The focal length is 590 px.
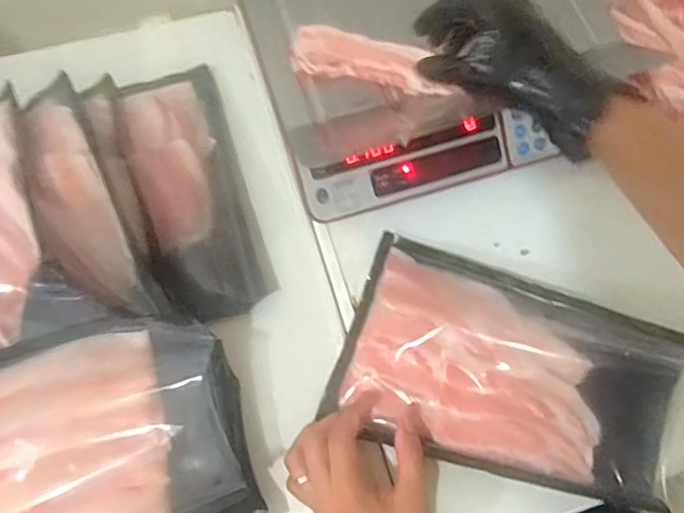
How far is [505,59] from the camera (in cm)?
42.7

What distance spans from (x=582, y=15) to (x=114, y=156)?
1.609ft

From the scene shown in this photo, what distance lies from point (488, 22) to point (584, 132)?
10.9cm

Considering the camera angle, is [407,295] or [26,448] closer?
[26,448]

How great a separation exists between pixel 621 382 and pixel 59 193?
528mm

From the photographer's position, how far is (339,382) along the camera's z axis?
21.54 inches

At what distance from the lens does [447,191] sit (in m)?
0.605

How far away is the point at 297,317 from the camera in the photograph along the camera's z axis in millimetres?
580

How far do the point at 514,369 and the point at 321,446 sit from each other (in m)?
0.189

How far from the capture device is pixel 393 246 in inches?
23.46

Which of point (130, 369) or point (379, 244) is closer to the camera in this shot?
point (130, 369)

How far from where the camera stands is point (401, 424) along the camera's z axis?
48.6cm

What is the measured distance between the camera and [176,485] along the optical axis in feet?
1.510

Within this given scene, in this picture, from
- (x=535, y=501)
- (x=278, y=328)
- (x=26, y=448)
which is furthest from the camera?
(x=278, y=328)

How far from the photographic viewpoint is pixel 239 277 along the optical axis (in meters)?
0.564

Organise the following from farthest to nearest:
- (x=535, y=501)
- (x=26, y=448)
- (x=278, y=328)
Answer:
(x=278, y=328)
(x=535, y=501)
(x=26, y=448)

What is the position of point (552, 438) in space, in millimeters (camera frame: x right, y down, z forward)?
(183, 159, 512)

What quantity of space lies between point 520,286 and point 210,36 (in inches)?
18.09

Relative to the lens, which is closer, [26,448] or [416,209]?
[26,448]

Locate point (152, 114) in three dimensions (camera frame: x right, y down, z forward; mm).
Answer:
(-201, -152, 637)

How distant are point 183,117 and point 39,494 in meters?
0.385

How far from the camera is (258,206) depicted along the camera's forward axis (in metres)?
0.627

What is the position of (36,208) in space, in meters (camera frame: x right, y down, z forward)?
(-0.263, -0.042, 0.524)
